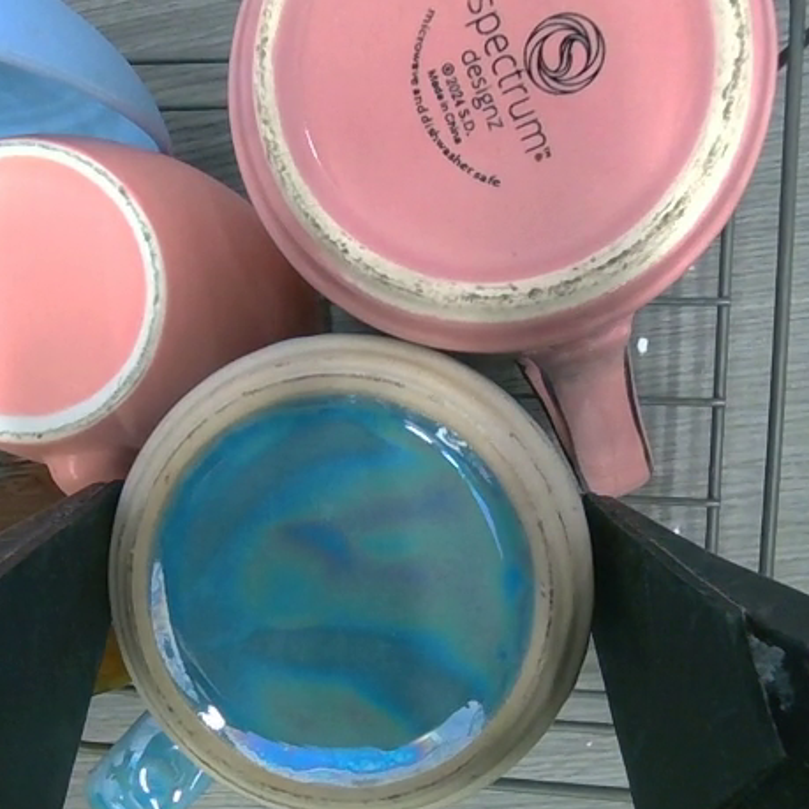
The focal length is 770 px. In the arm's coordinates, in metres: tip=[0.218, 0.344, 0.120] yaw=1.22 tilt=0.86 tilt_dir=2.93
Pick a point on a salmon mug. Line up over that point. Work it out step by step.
Salmon mug: pixel (92, 277)
Going straight down, the gripper lands at: (348, 511)
Gap right in the picture ≈ -0.047 m
Gap up in the picture ≈ 0.045 m
Picture right, in the arm's axes = (cos(yaw), sin(yaw)) = (cos(1.22), sin(1.22)) = (0.344, 0.939)
Picture up, in the arm's axes = (-sin(yaw), cos(yaw)) = (-0.939, 0.344)
Move = gap right × picture right + gap up × picture up = -0.047 × (0.344, 0.939) + 0.045 × (-0.939, 0.344) = (-0.058, -0.029) m
New position = tip + move = (0.218, 0.344) + (-0.058, -0.029) = (0.160, 0.315) m
Distance to move = √((-0.058)² + (-0.029)²) = 0.065 m
Lined up already (within 0.02 m)? 0.065 ≥ 0.02, so no
